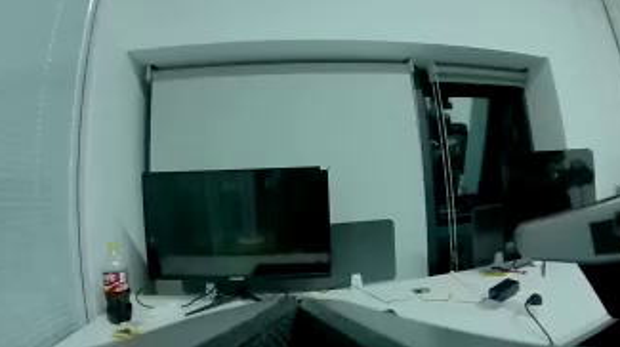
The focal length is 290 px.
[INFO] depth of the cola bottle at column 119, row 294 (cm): 74.2
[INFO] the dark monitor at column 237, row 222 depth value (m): 0.910
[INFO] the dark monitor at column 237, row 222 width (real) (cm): 34.9
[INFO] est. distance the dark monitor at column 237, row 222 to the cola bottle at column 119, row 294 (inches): 17.1
